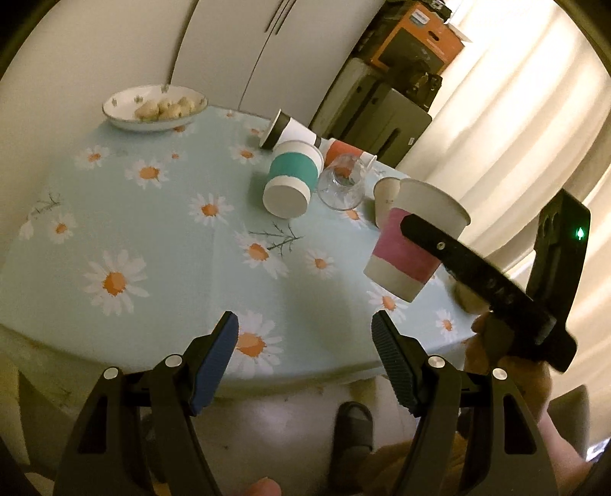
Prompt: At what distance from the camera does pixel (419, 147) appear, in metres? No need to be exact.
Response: 1.13 meters.

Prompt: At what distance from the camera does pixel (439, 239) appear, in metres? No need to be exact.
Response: 0.15 meters.

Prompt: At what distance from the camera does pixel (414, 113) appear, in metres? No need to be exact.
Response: 0.97 meters.

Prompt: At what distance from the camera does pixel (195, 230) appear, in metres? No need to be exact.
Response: 0.23 meters.

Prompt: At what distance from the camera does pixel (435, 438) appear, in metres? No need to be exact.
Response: 0.04 meters.

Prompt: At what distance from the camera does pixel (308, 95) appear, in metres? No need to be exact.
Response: 1.30 meters.

